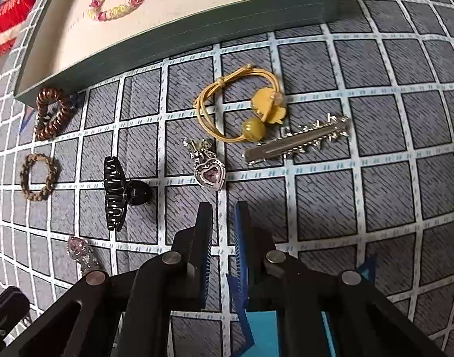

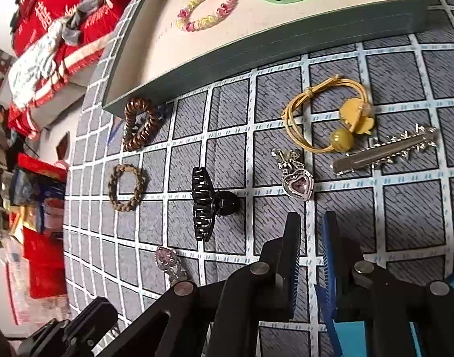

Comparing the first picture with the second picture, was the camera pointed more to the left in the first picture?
no
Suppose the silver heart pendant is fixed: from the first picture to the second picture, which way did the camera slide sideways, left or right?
left
